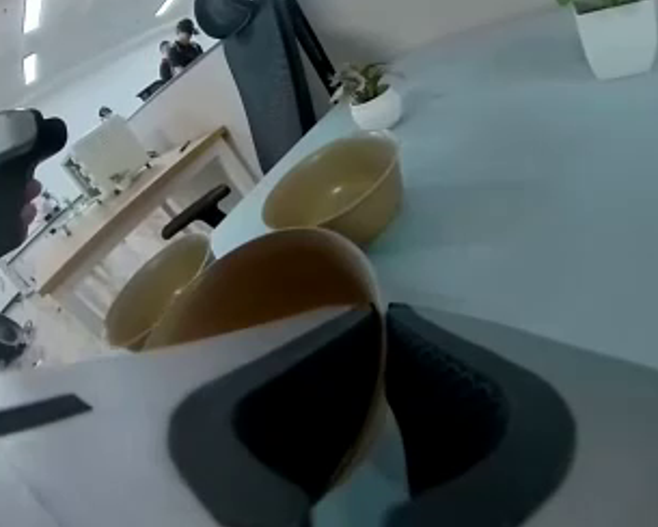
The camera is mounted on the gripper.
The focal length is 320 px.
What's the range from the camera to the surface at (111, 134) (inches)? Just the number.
47.2

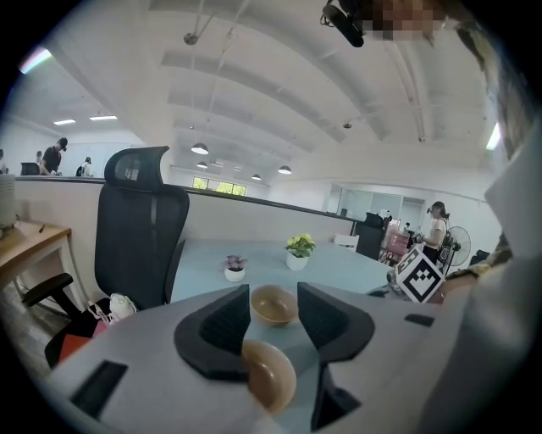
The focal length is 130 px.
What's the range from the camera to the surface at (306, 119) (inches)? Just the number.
123.1

